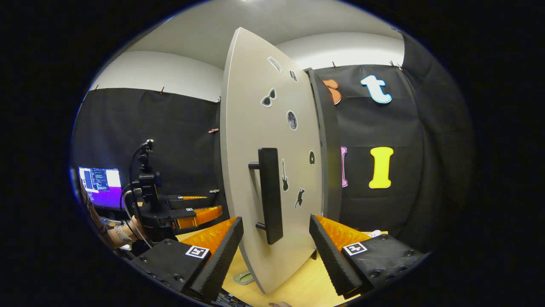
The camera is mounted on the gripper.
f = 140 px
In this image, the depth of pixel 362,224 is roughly 70 cm.
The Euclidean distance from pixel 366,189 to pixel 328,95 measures 67 cm.
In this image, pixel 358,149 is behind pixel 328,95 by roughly 22 cm.
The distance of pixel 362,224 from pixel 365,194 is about 27 cm.
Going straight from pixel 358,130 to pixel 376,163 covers 26 cm.
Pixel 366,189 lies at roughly 71 cm from the camera.
